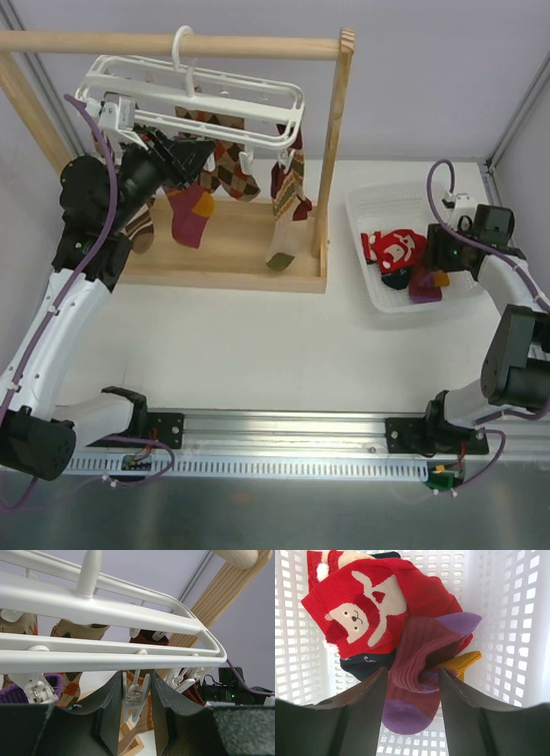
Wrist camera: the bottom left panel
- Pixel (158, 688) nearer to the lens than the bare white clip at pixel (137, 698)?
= yep
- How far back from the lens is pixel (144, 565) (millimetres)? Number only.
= 609
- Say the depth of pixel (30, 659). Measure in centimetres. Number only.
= 8.7
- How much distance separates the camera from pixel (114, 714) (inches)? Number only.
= 3.7
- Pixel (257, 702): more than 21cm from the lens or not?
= yep
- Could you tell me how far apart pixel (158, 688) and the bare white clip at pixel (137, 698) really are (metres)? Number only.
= 0.049
